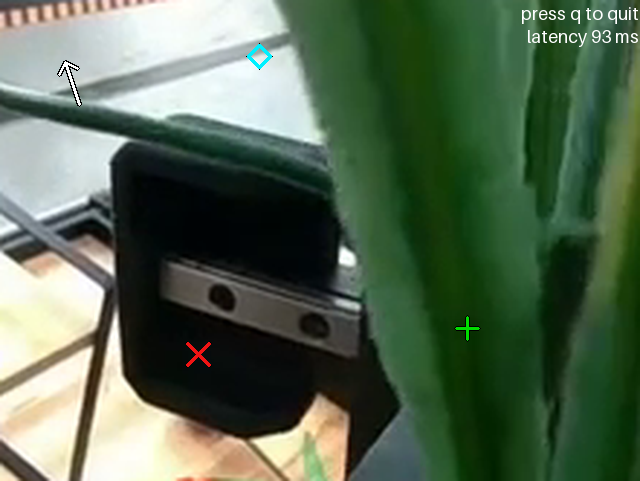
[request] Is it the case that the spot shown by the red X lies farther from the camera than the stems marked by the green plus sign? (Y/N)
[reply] Y
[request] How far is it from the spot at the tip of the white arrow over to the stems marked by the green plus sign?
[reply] 119.2 in
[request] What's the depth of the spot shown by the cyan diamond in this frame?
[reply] 132.3 in
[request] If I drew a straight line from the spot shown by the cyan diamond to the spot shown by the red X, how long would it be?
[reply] 127.6 in
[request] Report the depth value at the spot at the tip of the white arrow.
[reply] 115.9 in
